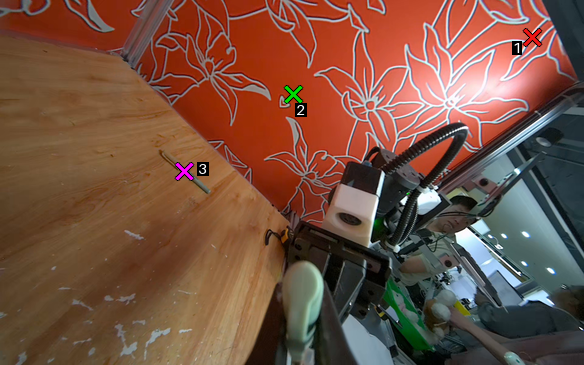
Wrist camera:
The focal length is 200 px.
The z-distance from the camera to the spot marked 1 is 57.8 cm.
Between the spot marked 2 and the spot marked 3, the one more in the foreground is the spot marked 3.
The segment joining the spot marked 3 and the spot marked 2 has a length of 39.7 cm.
